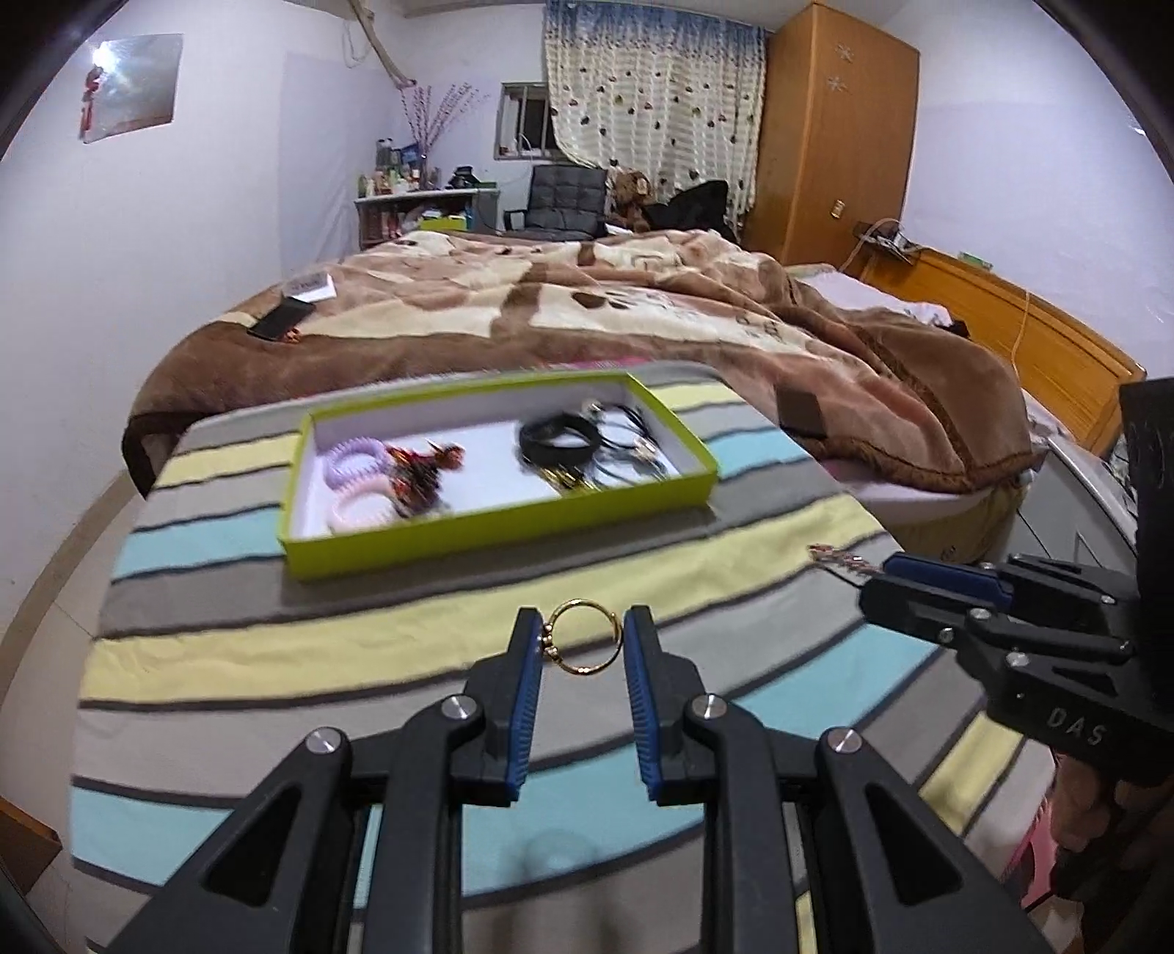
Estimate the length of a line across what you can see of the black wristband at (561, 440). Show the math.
Physical size ≈ 6.0 cm
Edge pixels: (518, 437), (601, 444)
Size in pixels = sqrt((601 - 518)^2 + (444 - 437)^2) = 83 px
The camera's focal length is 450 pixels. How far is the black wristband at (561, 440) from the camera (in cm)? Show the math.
Depth = focal length * physical size / size in pixels = 450 * 6.0 / 83 = 32.5 cm
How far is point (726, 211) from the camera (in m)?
2.078
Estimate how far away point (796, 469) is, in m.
0.358
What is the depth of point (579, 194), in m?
2.085
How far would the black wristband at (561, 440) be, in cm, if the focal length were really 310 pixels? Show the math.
Depth = focal length * physical size / size in pixels = 310 * 6.0 / 83 = 22.4 cm
